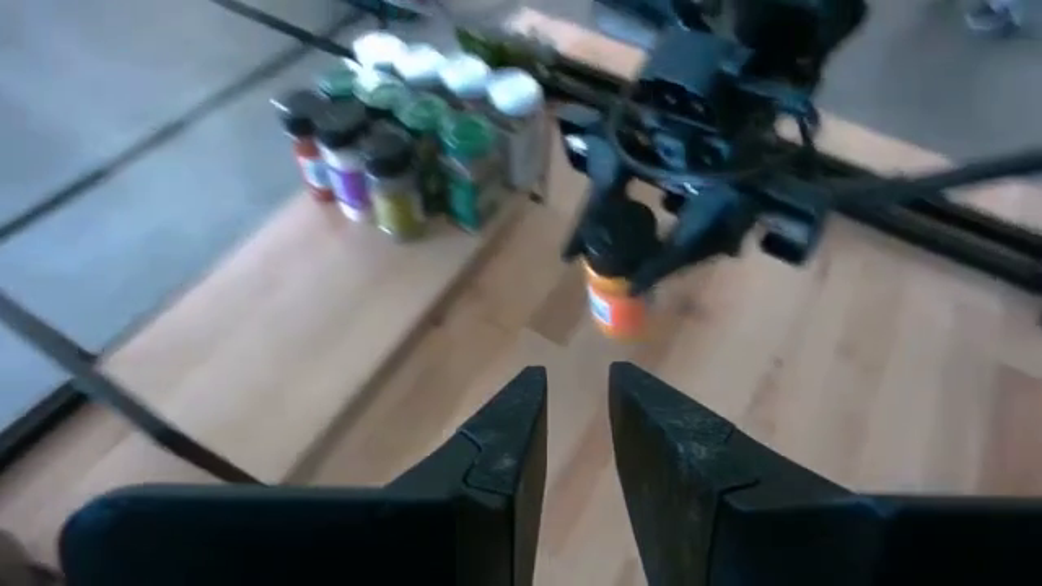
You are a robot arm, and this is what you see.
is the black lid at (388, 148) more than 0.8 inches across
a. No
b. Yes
b

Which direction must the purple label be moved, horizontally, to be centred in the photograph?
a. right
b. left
a

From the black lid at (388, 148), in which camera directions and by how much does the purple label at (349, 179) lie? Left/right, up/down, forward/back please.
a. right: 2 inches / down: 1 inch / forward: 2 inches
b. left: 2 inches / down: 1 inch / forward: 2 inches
b

